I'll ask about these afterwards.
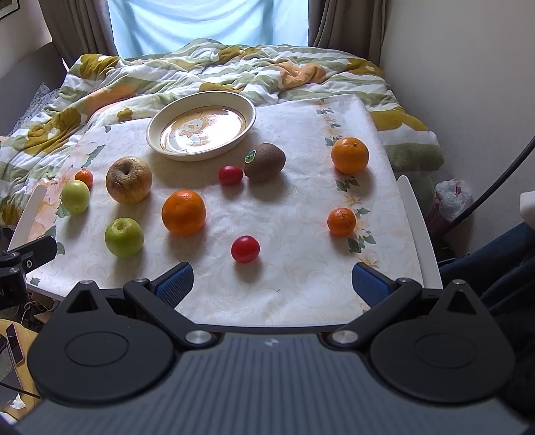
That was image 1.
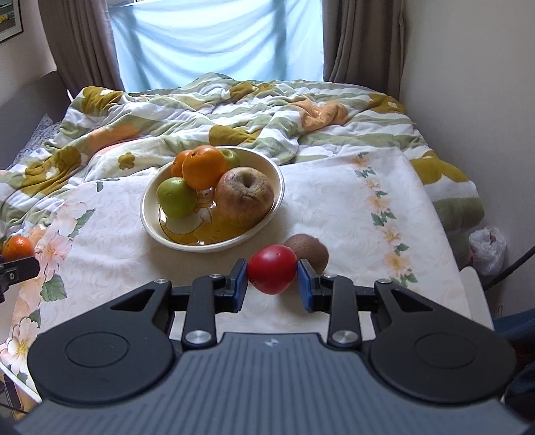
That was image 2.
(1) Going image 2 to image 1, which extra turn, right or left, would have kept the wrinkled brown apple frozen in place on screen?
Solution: Left
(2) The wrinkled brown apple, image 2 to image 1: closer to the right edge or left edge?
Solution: Left edge
